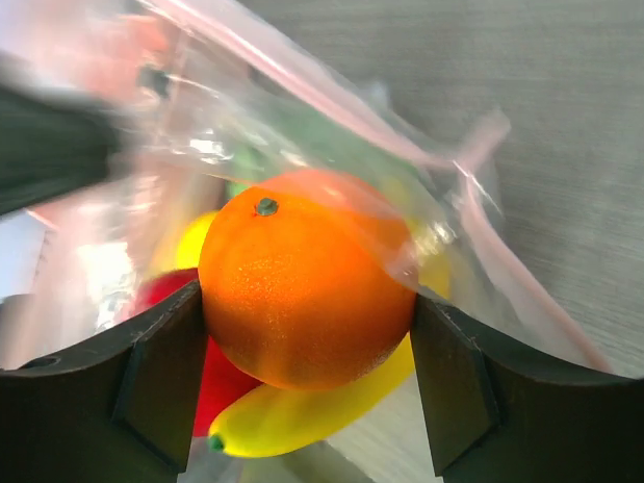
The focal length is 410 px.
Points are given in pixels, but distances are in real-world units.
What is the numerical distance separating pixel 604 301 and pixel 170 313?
214 millimetres

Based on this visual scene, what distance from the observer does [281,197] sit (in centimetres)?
12.2

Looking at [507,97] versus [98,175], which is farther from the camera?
[507,97]

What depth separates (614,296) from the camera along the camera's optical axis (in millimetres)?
208

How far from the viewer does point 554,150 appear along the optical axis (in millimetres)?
232

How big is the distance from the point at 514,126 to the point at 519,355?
0.206 m

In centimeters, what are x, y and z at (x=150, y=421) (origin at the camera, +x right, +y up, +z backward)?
(-3.8, -4.0, -8.9)

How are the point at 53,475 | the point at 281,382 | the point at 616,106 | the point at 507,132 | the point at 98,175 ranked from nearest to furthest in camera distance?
the point at 53,475 → the point at 98,175 → the point at 281,382 → the point at 616,106 → the point at 507,132

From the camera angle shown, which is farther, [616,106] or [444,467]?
[616,106]

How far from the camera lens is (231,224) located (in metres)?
0.121

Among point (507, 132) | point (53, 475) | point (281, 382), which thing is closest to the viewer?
point (53, 475)

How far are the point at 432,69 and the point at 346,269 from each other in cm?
22.7

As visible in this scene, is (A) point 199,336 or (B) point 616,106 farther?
(B) point 616,106

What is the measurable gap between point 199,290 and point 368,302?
0.055 metres

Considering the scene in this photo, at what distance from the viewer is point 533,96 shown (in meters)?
0.242

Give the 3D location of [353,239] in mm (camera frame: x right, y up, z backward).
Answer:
(9, 0, -114)

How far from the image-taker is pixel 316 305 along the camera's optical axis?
109 millimetres

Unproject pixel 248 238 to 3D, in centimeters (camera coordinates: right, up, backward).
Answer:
(-2.1, 0.1, -11.5)

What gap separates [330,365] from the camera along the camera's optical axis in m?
0.113

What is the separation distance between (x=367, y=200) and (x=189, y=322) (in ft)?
0.208

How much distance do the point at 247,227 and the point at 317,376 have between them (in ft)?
0.154

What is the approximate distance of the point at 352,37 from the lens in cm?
33.2

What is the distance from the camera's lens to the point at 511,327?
232mm
